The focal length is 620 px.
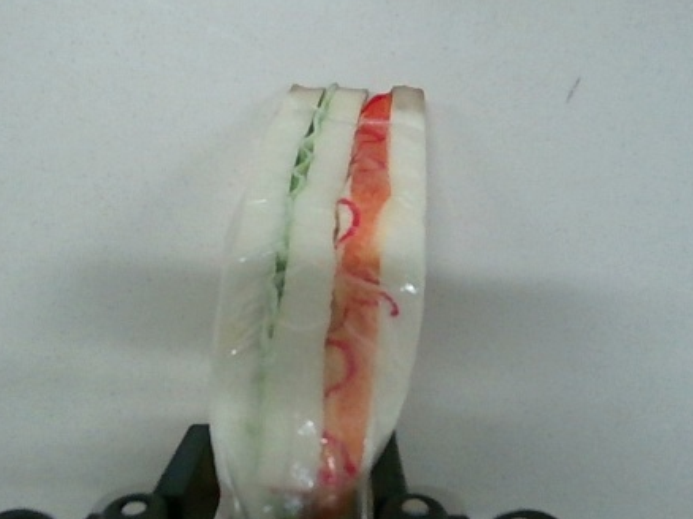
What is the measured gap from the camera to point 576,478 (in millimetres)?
239

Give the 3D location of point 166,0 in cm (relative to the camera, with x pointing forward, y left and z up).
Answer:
(19.7, 5.8, 8.4)

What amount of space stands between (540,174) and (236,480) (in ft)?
0.496

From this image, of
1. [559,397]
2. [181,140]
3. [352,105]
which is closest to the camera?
[352,105]

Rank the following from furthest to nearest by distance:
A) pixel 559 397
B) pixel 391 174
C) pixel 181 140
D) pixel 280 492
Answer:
1. pixel 559 397
2. pixel 181 140
3. pixel 391 174
4. pixel 280 492

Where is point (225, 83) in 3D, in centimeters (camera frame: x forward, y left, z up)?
(20.3, 4.0, 5.9)

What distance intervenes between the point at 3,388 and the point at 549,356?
196 millimetres

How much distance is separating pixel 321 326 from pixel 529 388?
0.127m

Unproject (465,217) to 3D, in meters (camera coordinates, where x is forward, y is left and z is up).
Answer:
(0.219, -0.042, 0.015)

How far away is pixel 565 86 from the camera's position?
8.49 inches

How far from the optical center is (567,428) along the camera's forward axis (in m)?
0.235

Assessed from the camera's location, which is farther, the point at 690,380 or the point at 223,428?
the point at 690,380

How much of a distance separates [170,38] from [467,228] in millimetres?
119

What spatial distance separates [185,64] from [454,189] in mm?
100

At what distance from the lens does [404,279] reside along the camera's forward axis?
0.455 ft

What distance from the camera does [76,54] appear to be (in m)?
0.197

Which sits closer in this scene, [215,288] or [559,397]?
[215,288]

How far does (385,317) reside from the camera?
135mm

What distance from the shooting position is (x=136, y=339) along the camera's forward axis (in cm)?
21.2

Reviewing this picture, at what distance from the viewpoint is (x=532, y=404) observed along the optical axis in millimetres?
232

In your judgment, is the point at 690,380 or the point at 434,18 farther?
the point at 690,380

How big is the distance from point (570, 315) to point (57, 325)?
0.183 m

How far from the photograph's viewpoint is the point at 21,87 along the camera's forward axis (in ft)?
0.644
